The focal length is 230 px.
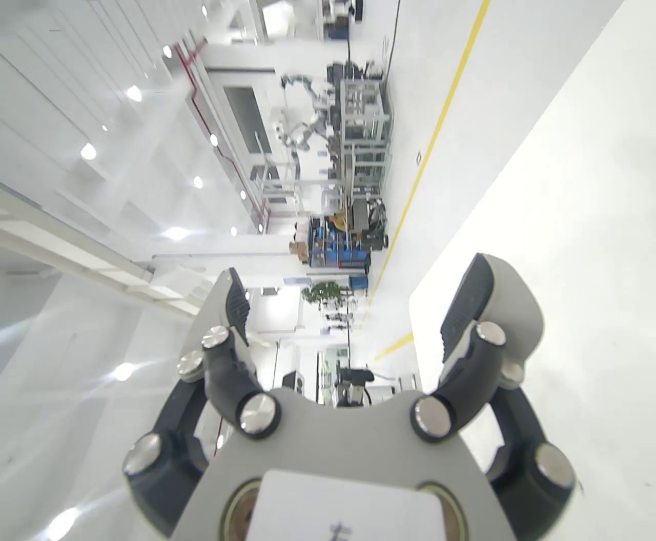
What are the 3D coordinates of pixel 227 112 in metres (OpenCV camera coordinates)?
(-3.249, -3.793, 6.144)

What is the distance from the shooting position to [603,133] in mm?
216

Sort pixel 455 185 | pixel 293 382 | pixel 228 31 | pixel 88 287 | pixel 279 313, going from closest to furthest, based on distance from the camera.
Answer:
pixel 293 382, pixel 455 185, pixel 88 287, pixel 228 31, pixel 279 313

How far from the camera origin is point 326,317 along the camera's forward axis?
7587mm

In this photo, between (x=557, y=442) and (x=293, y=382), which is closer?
(x=557, y=442)

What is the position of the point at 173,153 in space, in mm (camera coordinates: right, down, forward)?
(-3953, -2248, 5171)

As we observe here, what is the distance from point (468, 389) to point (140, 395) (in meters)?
6.770

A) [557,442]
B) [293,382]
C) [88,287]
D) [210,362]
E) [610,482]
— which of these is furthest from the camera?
[88,287]

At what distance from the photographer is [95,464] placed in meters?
3.464

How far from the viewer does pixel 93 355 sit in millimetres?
4219

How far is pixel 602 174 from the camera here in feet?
0.715

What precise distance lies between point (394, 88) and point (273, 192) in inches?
111.06

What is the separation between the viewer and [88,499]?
10.477ft

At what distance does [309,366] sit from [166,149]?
6.891 m

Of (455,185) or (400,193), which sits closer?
(455,185)

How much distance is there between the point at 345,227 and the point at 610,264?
4615 millimetres

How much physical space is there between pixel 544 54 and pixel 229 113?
717.0 centimetres

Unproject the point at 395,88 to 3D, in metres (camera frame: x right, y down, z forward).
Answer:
(0.726, -2.512, 3.472)

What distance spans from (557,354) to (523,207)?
0.612 feet

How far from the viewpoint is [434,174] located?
2.193 metres

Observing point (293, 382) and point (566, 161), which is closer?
point (566, 161)

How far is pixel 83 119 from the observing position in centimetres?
314.1

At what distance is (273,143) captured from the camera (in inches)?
254.21
